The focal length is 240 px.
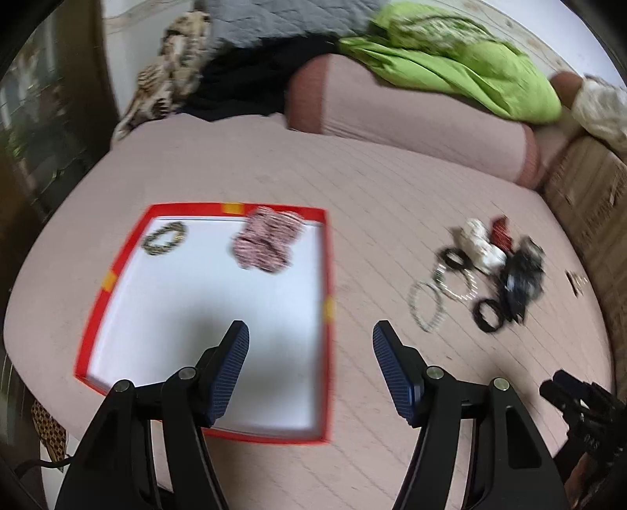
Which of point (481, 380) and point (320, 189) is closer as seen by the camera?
point (481, 380)

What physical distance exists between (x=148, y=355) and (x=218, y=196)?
0.853ft

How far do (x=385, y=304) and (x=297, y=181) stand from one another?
250 mm

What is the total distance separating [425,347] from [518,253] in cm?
23.2

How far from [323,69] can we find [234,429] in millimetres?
708

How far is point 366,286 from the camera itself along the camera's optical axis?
0.275 meters

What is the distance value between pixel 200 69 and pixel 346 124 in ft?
1.612

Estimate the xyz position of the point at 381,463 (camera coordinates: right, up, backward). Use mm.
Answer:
(63, -184, -154)

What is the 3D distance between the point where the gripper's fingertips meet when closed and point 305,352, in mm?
101

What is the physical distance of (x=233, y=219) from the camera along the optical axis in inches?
12.31

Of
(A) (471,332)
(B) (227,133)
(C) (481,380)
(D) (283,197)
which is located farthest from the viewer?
(B) (227,133)

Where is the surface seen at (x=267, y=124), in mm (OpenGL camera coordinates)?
(-115, 354, -541)

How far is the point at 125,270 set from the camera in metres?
0.244

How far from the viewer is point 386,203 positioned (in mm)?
375

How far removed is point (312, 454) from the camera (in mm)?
160

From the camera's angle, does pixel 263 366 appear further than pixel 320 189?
No

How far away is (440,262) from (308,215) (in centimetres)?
19.6

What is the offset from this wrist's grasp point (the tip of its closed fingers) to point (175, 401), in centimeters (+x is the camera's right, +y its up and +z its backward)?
(-4.1, -0.8, 7.5)

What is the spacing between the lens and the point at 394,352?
0.289ft

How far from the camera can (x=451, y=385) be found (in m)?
0.065

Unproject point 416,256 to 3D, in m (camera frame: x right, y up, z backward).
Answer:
(0.144, 0.007, -0.311)

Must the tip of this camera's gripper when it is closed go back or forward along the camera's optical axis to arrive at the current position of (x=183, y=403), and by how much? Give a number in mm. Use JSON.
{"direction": "back", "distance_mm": 75}

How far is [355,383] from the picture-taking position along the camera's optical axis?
8.06 inches

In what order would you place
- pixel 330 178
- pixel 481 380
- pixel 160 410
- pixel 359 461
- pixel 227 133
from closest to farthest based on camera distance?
pixel 160 410
pixel 359 461
pixel 481 380
pixel 330 178
pixel 227 133

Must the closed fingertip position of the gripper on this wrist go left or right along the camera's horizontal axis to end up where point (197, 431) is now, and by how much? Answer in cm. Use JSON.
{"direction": "left", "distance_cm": 3.0}

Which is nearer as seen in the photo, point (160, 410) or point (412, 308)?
point (160, 410)

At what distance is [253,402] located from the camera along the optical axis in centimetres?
18.2
